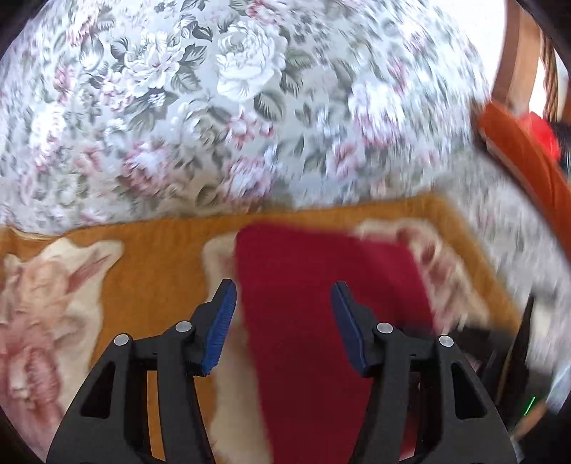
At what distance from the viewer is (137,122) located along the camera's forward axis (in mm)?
234

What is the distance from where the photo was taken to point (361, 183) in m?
0.356

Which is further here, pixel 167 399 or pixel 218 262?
pixel 218 262

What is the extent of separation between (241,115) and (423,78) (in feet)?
1.181

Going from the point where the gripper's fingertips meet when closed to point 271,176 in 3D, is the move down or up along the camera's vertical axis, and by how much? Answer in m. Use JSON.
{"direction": "up", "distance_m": 0.120}

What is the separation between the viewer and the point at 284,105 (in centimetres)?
27.8

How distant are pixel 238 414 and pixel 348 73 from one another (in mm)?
462

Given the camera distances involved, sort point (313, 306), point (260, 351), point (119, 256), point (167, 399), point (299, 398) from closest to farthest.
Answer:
point (167, 399), point (299, 398), point (260, 351), point (313, 306), point (119, 256)

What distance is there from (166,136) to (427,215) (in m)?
0.455

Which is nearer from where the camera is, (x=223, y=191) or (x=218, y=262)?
(x=218, y=262)

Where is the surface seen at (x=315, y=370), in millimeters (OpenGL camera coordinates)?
(25, -104, -143)

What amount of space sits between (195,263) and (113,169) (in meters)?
0.198

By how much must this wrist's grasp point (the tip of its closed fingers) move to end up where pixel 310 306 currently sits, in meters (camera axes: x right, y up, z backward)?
(0.024, -0.027, -0.049)

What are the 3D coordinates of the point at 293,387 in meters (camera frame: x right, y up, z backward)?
(0.008, -0.114, -0.135)

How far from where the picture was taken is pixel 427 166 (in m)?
0.355

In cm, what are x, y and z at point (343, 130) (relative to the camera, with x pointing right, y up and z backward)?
(9.5, 16.1, -30.9)

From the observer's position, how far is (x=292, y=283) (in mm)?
195

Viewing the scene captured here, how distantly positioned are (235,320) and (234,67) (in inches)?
12.87

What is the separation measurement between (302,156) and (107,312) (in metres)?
0.342

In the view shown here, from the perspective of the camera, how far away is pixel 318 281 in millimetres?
197

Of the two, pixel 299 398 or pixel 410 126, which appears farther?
pixel 410 126

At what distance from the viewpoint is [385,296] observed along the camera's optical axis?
0.190m

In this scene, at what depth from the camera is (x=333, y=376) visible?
140 millimetres

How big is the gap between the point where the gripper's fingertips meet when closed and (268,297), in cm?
6.1

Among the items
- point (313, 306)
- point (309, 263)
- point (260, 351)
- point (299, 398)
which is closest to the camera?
point (299, 398)

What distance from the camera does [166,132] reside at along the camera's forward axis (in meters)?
0.251

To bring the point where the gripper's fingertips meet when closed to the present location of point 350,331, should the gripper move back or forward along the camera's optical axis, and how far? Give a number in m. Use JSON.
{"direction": "back", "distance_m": 0.048}
